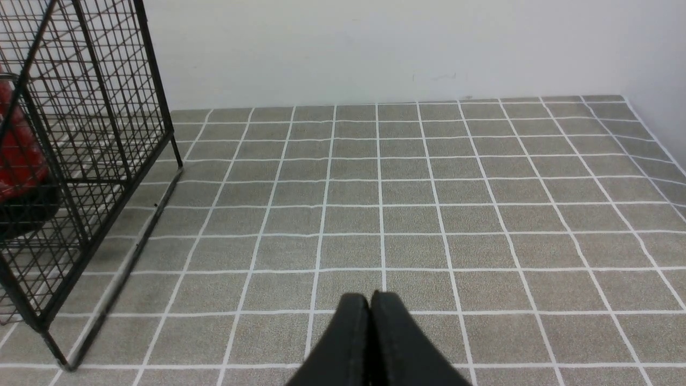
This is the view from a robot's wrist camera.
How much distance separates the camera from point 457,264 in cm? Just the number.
37.4

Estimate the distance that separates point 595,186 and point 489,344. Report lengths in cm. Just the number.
22.3

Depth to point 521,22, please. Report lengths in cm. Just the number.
55.2

